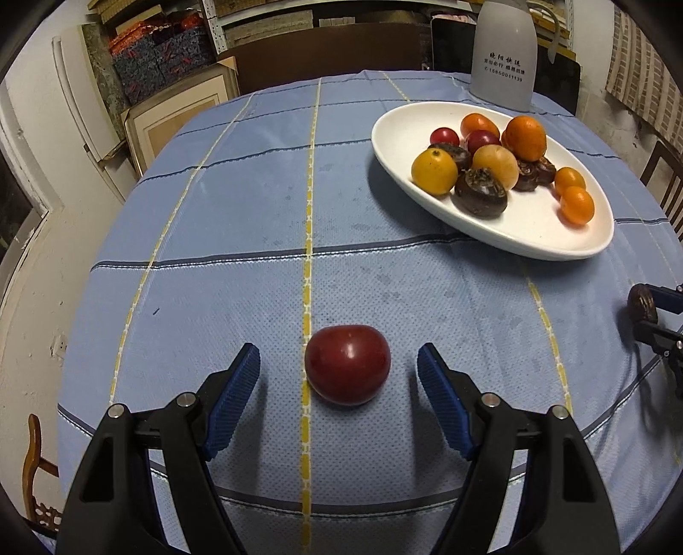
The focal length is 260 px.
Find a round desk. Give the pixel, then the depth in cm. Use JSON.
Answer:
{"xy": [239, 205], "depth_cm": 23.0}

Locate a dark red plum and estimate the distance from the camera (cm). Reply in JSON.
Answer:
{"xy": [348, 363], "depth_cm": 10.5}

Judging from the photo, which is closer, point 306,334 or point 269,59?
point 306,334

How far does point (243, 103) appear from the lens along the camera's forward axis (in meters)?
0.452

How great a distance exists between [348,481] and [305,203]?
0.205 metres

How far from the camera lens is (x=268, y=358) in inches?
5.71

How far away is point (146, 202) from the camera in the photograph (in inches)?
10.52

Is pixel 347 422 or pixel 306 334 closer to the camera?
pixel 347 422

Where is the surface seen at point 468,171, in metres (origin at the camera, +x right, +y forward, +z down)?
(0.101, 0.173, -0.084)

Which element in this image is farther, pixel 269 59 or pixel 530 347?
pixel 269 59

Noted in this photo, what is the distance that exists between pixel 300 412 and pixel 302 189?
0.186m

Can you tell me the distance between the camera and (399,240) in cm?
18.4

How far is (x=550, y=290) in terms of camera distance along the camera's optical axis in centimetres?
14.4

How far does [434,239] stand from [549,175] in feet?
0.531

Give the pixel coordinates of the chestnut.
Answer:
[641,303]

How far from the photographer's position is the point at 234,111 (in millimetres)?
427

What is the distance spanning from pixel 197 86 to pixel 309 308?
1.235 m

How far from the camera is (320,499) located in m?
0.097

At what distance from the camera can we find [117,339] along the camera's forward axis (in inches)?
6.22

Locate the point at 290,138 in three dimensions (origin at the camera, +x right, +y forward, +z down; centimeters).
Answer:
(-6.2, 30.1, -18.4)
